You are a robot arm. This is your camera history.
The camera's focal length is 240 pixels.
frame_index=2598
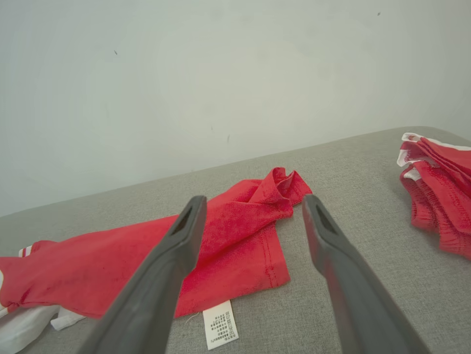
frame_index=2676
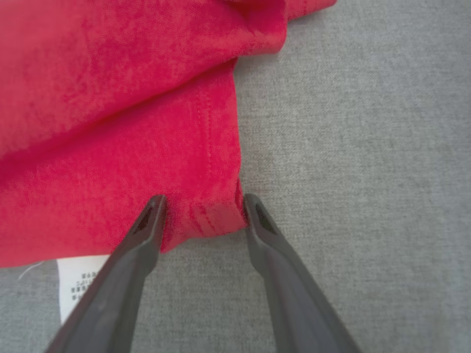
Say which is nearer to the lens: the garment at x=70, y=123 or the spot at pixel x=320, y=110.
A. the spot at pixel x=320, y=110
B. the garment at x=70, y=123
B

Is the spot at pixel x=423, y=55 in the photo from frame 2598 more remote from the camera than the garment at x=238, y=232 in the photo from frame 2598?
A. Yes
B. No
A

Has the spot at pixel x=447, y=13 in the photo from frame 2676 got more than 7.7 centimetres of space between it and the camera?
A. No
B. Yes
B

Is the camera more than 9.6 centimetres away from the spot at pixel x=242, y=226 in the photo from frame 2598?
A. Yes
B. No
A

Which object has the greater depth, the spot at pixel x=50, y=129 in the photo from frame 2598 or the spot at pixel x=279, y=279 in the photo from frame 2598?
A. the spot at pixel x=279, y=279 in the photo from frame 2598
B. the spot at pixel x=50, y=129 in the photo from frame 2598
B

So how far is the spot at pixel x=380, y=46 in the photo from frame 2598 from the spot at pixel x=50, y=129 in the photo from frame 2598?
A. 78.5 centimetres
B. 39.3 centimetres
A

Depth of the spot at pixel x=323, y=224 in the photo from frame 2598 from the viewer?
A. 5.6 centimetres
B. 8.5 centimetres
B

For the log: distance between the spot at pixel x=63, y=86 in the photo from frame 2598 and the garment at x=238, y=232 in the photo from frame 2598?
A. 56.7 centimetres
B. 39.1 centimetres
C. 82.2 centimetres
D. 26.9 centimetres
A

